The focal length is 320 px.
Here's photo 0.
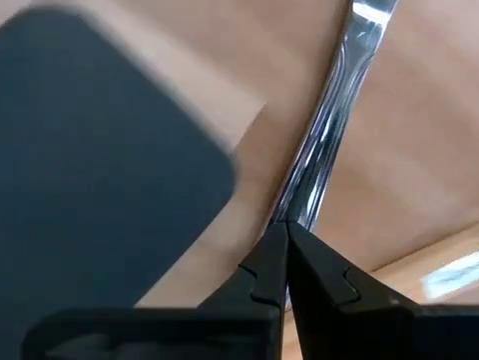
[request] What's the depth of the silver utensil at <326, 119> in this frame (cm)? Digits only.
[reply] 9.5
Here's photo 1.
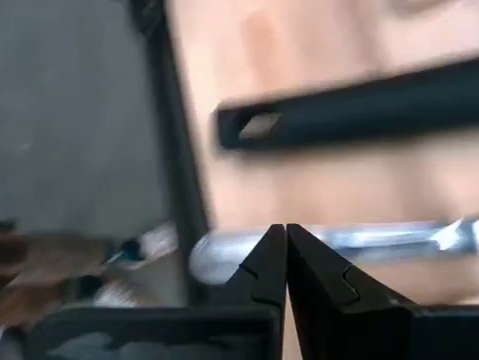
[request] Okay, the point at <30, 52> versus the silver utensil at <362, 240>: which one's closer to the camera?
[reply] silver utensil at <362, 240>
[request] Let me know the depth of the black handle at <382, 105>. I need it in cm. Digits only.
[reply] 12.0
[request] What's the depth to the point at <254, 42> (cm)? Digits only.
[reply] 16.4
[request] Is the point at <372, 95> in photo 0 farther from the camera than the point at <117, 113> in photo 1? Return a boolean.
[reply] false
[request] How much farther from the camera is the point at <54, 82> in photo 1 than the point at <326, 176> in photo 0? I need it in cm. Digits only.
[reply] 133.1
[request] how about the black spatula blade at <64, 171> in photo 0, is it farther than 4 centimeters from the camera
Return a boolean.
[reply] true
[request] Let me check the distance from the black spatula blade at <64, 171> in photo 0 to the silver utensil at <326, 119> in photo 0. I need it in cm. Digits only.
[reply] 7.5
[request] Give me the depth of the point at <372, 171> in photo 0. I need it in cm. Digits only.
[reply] 10.0
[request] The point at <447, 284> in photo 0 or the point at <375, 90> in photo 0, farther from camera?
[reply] point at <447, 284> in photo 0
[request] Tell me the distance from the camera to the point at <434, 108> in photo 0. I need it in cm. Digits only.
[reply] 9.6
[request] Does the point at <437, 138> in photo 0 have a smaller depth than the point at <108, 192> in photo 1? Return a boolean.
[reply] true
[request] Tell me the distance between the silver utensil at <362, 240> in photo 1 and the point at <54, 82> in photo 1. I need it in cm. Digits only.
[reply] 162.1
